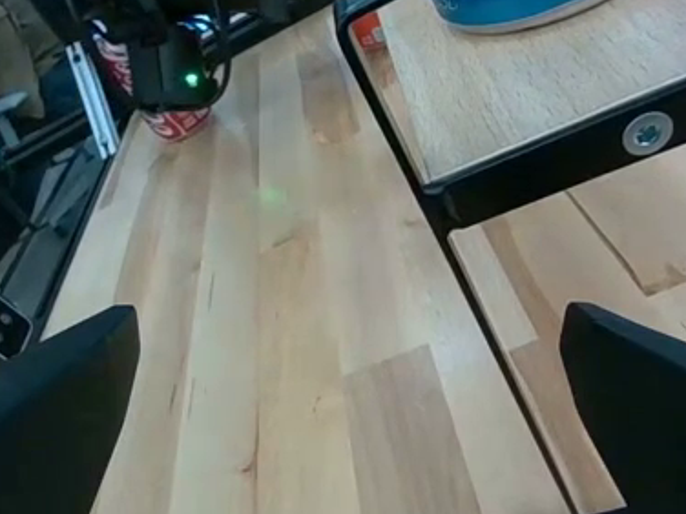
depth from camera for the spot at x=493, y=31 134 mm.
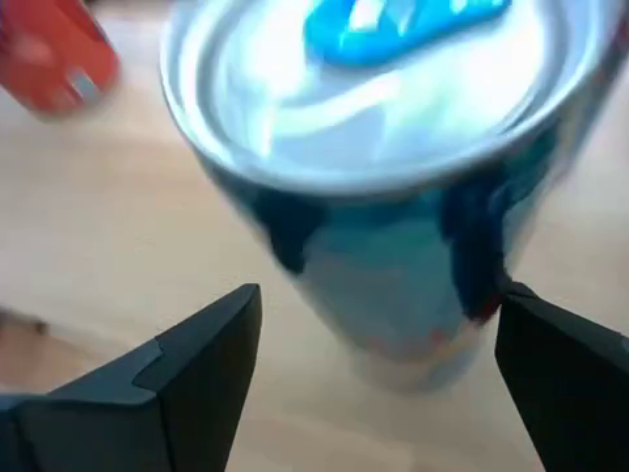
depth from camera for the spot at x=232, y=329 86 mm.
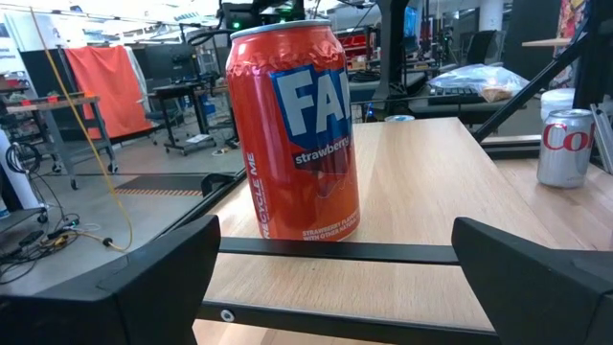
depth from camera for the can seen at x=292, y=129 154 mm.
